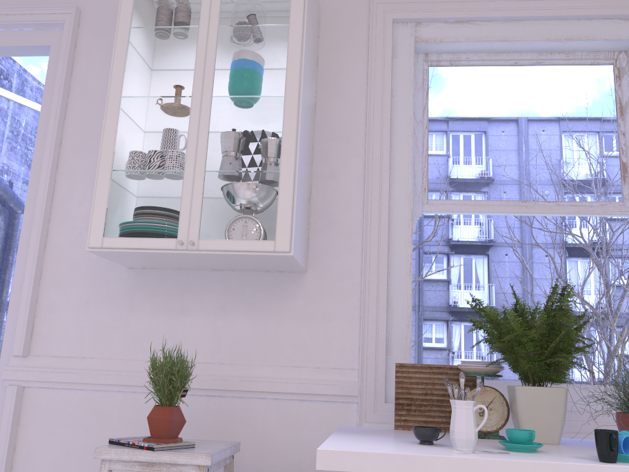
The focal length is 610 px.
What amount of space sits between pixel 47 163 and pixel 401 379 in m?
1.94

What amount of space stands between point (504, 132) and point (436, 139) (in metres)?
0.32

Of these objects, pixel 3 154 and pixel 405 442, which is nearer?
pixel 405 442

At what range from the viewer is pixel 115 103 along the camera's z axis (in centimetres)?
254

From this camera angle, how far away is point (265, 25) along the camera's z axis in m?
2.54

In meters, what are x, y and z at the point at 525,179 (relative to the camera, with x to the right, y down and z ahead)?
(0.98, -0.26, 2.82)

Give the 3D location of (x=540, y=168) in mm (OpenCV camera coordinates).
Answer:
(1051, -313, 2817)

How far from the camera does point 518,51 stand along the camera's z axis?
2.94 meters

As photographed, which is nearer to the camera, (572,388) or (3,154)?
(572,388)

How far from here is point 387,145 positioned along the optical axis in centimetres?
278

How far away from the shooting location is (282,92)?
246cm

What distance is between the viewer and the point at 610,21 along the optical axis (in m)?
2.82

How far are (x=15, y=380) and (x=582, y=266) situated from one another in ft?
16.3

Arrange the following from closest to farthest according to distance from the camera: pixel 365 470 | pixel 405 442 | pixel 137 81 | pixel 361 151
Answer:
pixel 365 470, pixel 405 442, pixel 137 81, pixel 361 151

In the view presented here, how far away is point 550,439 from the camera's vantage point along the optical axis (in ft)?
6.23

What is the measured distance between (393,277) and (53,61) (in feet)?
6.70

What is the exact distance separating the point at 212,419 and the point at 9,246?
2005 mm

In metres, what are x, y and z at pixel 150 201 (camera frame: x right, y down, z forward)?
(-0.65, -0.13, 2.43)

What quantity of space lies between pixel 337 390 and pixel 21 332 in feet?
4.71

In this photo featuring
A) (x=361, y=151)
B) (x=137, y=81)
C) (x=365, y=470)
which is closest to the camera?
(x=365, y=470)

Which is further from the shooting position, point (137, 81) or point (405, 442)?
point (137, 81)

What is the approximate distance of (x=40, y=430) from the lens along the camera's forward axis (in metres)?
2.68

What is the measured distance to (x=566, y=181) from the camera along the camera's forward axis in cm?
279
